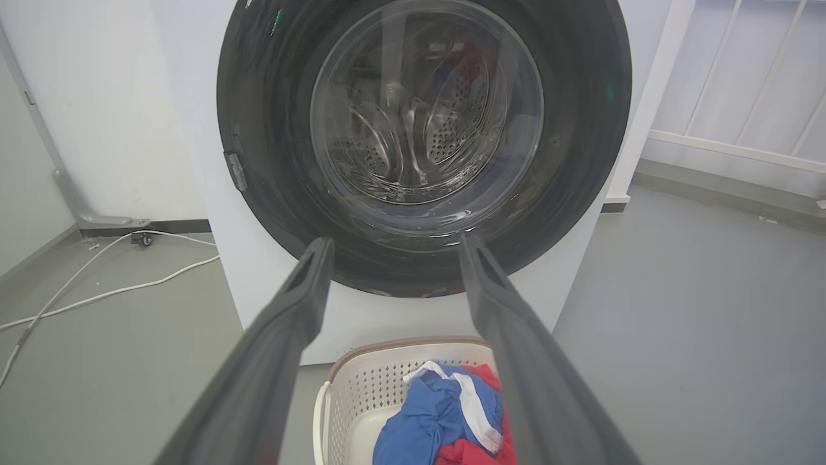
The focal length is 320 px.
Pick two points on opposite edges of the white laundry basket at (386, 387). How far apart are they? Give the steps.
Physical span ≈ 26.7 cm
Endpoints: (313, 442), (457, 336)
Span in pixels = √((457 - 313)² + (442 - 336)²) = 179 px
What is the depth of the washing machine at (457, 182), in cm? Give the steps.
Physical span ≈ 53.5 cm
Endpoints: (199, 182), (605, 182)
Span in pixels = 605 - 199 = 406 px
Depth = focal length · physical span / span in pixels = 320 · 53.5 / 406 = 42.2 cm
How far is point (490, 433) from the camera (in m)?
0.41
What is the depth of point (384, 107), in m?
0.43
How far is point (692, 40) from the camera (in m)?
1.36
